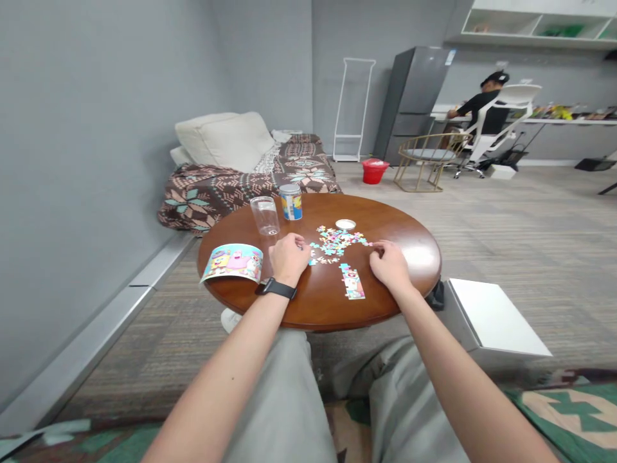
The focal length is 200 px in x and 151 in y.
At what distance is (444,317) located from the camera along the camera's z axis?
862 millimetres

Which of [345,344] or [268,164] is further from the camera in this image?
[268,164]

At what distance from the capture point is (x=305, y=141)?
8.327 feet

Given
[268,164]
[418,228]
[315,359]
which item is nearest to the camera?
[418,228]

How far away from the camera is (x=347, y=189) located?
87.20 inches

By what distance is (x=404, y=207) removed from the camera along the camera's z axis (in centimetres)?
182.6

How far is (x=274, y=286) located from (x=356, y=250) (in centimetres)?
22.1

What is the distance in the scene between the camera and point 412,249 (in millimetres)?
458

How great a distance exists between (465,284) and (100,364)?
1.492 metres

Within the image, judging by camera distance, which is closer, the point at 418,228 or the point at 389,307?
the point at 389,307

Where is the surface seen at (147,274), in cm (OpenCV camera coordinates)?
(-80.6, 29.2, 107.9)

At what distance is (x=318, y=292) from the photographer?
0.370m

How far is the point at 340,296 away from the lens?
355 mm

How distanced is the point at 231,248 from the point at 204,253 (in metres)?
0.105

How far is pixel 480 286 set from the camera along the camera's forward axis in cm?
83.7

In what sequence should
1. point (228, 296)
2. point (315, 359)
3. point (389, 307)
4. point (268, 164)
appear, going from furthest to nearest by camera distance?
point (268, 164) > point (315, 359) > point (228, 296) > point (389, 307)

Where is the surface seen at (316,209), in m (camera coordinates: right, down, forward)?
(0.026, -0.093, 0.648)

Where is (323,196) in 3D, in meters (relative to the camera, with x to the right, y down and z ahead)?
(0.051, -0.156, 0.671)

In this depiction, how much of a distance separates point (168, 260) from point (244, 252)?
102.7 cm

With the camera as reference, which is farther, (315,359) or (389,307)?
(315,359)

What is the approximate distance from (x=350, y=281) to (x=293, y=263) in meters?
0.120

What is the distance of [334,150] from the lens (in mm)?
3175

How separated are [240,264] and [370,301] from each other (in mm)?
252
